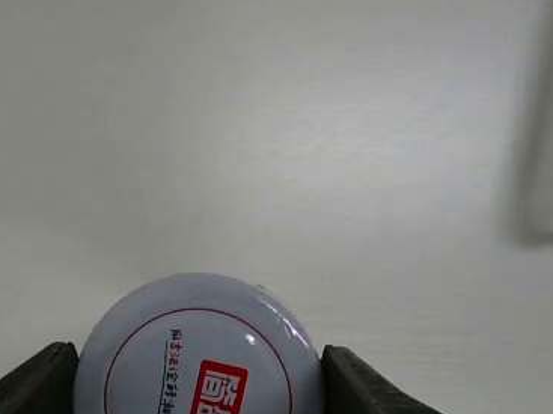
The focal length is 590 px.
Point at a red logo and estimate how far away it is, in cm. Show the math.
Position in the image: (219, 390)
Edge pixels: (194, 402), (238, 412)
Size in the image = √((238 - 194)² + (412 - 402)²) = 45 px
Physical size ≈ 1.0 cm
Distance = focal length · physical size / size in the image = 590 · 1.0 / 45 = 13.1 cm
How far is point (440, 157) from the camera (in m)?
0.316
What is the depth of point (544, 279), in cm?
32.3
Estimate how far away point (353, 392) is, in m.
0.114
